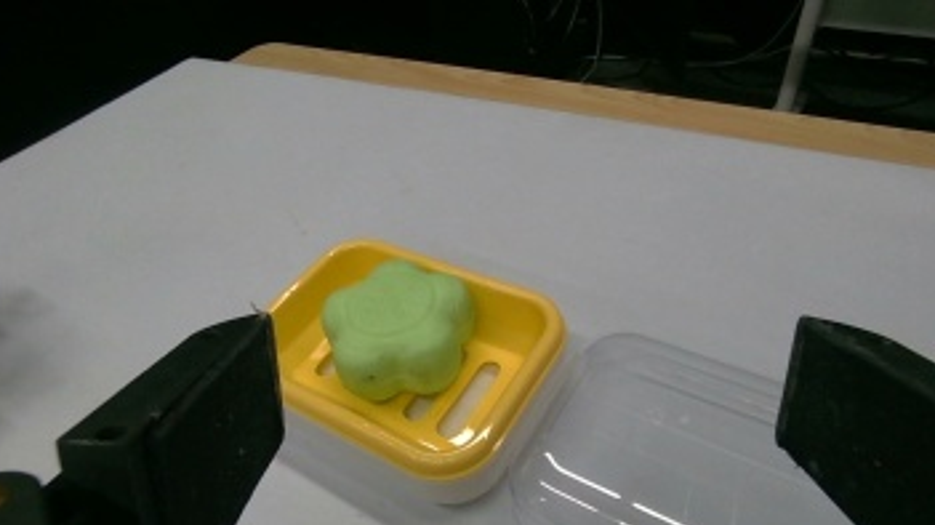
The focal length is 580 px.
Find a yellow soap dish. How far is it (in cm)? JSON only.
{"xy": [520, 401], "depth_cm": 21.6}
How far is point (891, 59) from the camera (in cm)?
156.7
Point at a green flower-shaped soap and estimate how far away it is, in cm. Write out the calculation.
Position in the image: (398, 323)
Edge pixels: (325, 336), (475, 319)
Apparent size = √((475 - 325)² + (336 - 319)²) = 151 px
Actual size ≈ 6.4 cm
Distance = focal length × actual size / apparent size = 580 × 6.4 / 151 = 24.6 cm
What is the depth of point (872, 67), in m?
1.555
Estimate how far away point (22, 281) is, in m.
0.367
